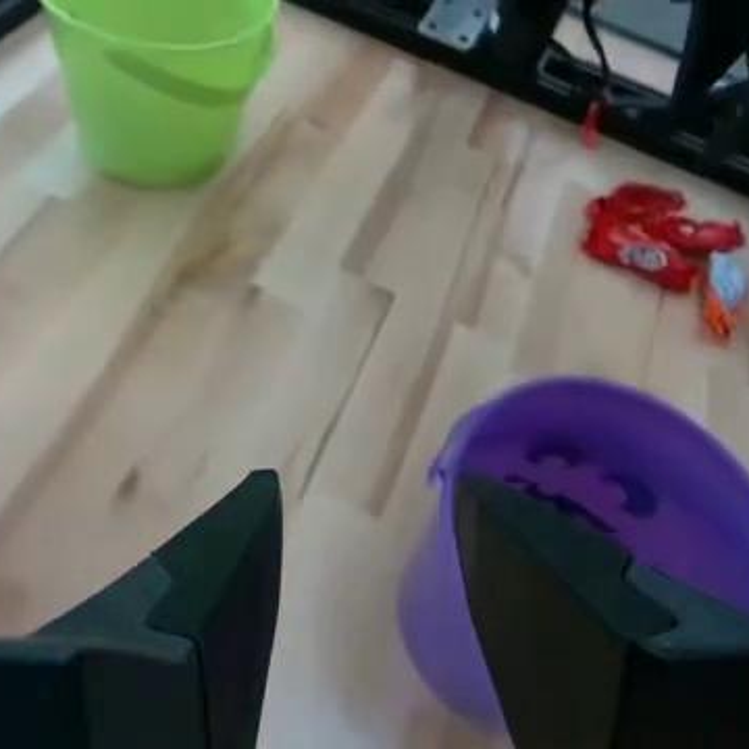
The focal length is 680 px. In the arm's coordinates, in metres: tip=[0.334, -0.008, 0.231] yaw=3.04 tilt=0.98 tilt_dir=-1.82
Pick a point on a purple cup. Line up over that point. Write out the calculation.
Purple cup: at (700, 517)
Spot straight below the gripper: (220, 721)
Error right in the image ~ 0.197 m
Error up in the image ~ 0.075 m
Image right, in the arm's axes = (cos(yaw), sin(yaw)) = (cos(3.04), sin(3.04)) = (-0.995, 0.101)
Image up, in the arm's axes = (-sin(yaw), cos(yaw)) = (-0.101, -0.995)
Move = error right * image right + error up * image up = 0.197 * (-0.995, 0.101) + 0.075 * (-0.101, -0.995) = (-0.204, -0.055) m
Target = tip + move = (0.334, -0.008) + (-0.204, -0.055) = (0.130, -0.063) m
Length of the move = sqrt((-0.204)**2 + (-0.055)**2) = 0.211 m
Lined up before the move (within 0.02 m)? 0.211 >= 0.02, so no
